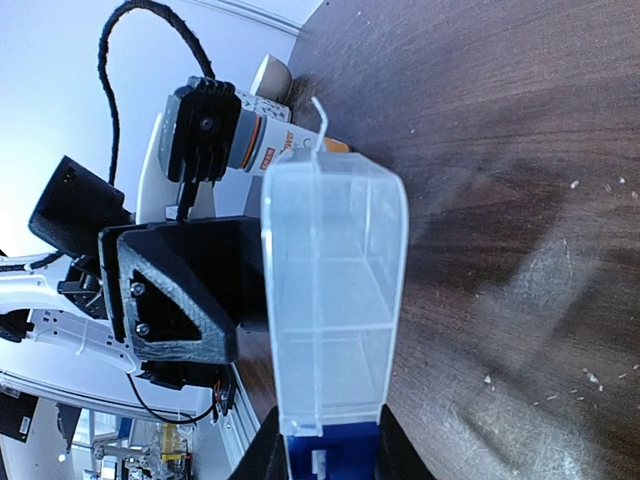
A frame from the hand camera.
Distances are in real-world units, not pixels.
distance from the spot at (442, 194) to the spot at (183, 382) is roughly 0.51 m
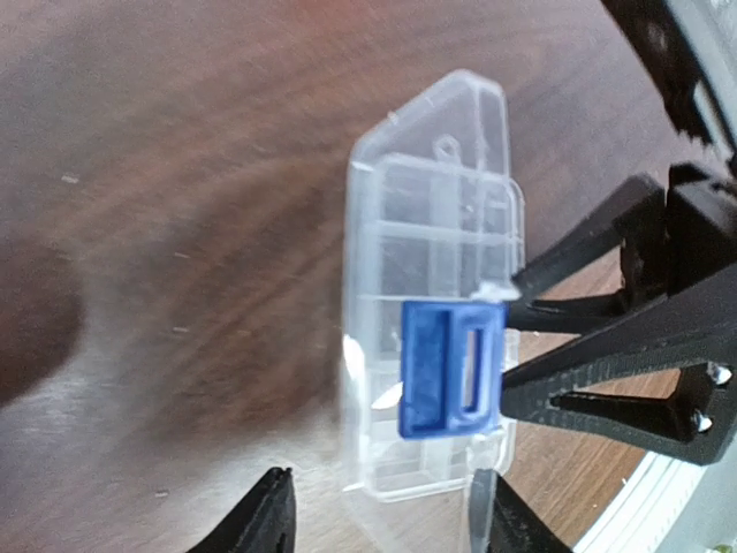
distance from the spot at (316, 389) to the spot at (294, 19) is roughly 0.15 m
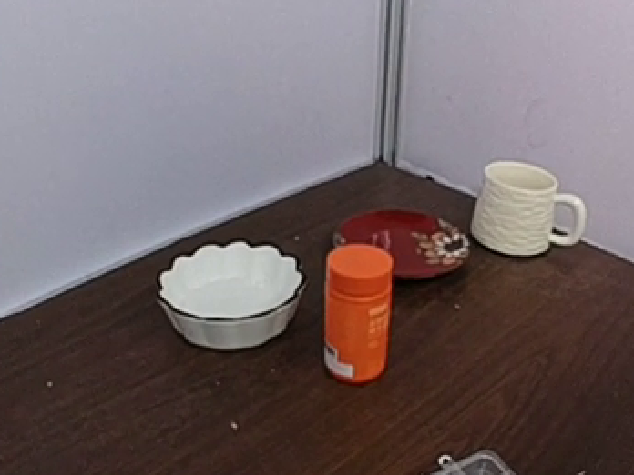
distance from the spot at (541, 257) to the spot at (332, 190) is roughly 0.31 m
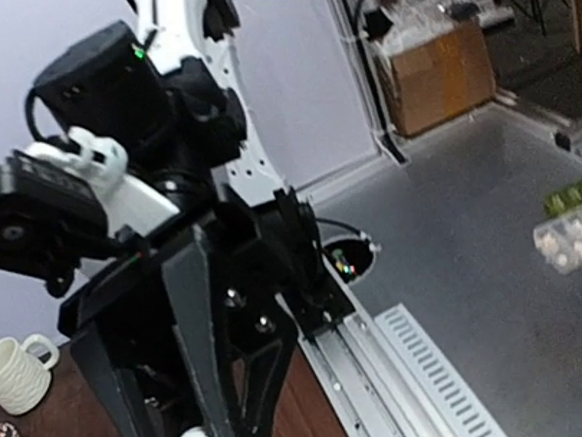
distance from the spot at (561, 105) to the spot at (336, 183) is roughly 1.97 m
